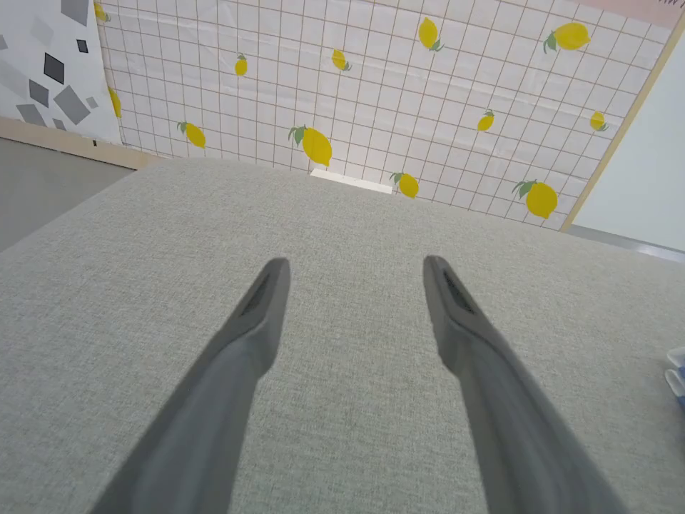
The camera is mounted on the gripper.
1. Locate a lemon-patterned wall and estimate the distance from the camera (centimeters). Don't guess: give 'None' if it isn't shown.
x=388, y=85, 76.8 centimetres
